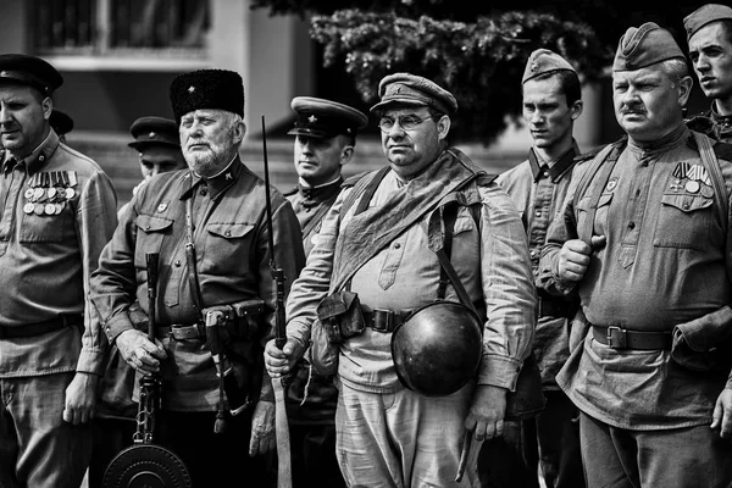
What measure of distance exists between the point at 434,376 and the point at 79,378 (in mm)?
2904

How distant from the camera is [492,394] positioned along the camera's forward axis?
951cm

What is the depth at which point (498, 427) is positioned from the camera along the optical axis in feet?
31.3

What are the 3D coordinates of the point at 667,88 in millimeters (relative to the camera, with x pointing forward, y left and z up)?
(9750, -1191, 613)

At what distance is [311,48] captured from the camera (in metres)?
30.2

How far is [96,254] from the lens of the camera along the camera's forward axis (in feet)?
39.4

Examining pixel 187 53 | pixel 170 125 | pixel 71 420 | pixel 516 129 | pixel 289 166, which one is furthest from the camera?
pixel 187 53

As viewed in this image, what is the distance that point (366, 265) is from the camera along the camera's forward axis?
10.1 m

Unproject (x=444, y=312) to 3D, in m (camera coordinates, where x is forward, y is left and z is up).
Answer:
(9.41, -0.30, -0.26)

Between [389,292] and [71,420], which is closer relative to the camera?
[389,292]

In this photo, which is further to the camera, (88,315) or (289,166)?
(289,166)

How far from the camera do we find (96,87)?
31948 mm

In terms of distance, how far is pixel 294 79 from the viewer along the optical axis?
2955 centimetres

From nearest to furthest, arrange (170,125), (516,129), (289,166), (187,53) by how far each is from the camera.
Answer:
(170,125)
(516,129)
(289,166)
(187,53)

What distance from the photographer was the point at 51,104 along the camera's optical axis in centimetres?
1276

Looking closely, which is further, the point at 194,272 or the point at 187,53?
the point at 187,53

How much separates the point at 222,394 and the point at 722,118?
2.52m

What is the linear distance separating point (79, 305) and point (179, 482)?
5.52 ft

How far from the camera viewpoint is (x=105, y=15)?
3165cm

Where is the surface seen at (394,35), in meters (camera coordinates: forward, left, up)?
(14.68, -0.17, 1.24)

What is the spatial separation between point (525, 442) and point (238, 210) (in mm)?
2116

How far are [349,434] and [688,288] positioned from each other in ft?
5.13

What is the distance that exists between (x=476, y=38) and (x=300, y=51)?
51.3 ft
